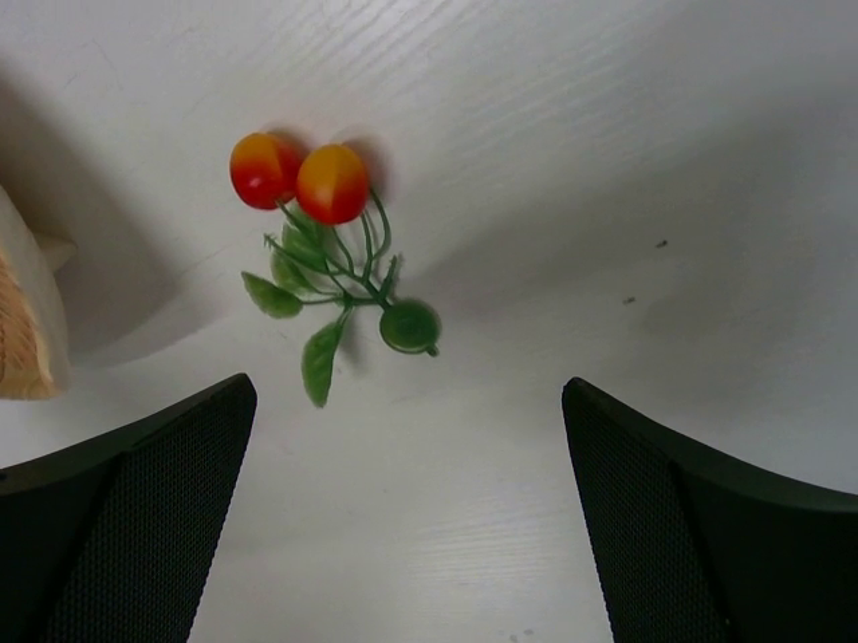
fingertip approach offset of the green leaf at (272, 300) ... 4.2 centimeters.
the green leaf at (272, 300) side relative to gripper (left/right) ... Left.
